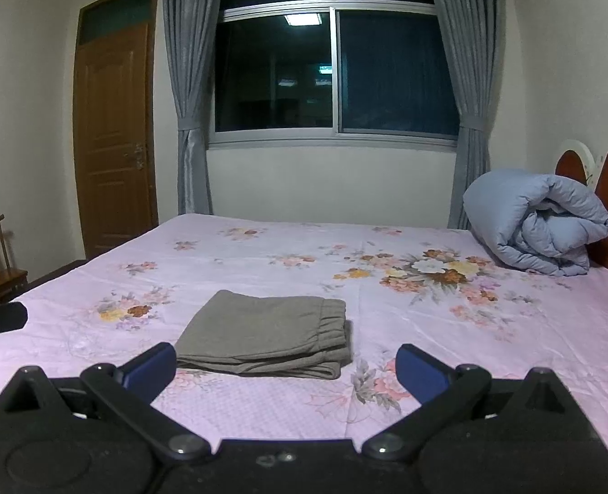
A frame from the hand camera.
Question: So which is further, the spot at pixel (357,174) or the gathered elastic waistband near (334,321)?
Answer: The spot at pixel (357,174)

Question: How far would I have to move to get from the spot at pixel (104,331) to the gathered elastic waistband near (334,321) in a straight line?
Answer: 0.49 meters

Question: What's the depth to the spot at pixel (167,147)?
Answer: 2.07 meters

